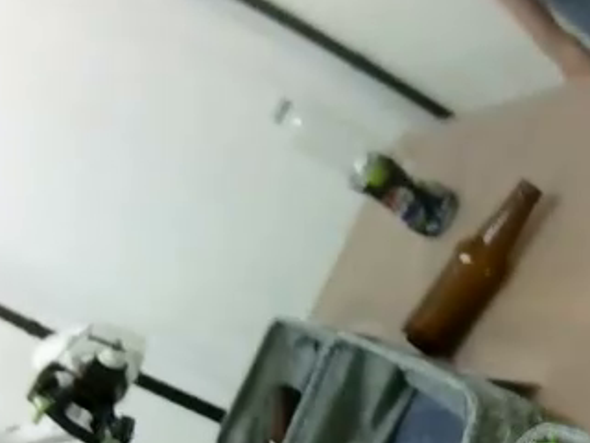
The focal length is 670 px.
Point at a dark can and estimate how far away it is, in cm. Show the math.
Position in the image: (423, 205)
Endpoints: (354, 167), (451, 220)
Apparent span = sqrt((451 - 354)^2 + (220 - 167)^2) = 111 px
True span: about 13.6 cm
Distance from the camera = focal length * true span / apparent span = 670 * 13.6 / 111 = 82.1 cm
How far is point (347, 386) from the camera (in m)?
0.68
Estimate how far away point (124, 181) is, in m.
1.62
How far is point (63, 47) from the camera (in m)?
1.57
